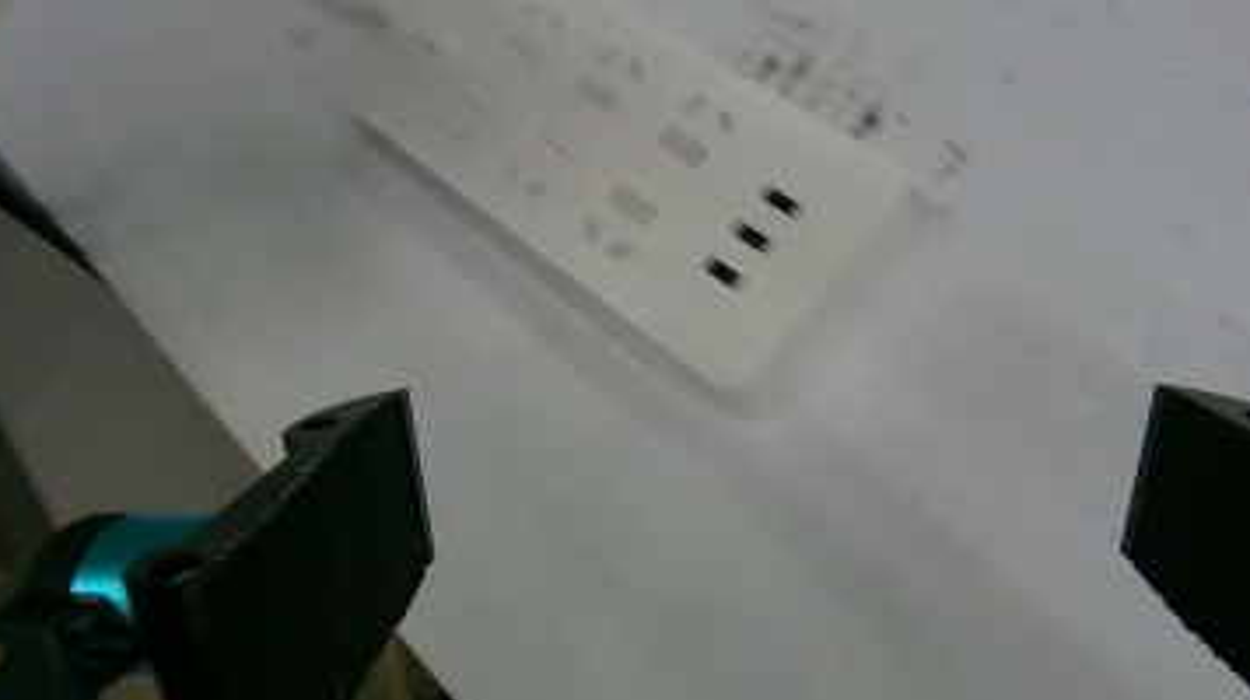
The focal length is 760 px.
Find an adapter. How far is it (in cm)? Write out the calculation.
Position in the image: (709, 208)
Endpoints: (548, 260), (703, 56)
Size in the image = sqrt((703 - 548)^2 + (260 - 56)^2) = 256 px
Real size ≈ 8.6 cm
Distance = focal length * real size / size in the image = 760 * 8.6 / 256 = 25.5 cm
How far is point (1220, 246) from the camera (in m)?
0.220
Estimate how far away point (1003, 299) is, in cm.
23.4
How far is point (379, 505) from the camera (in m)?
0.089
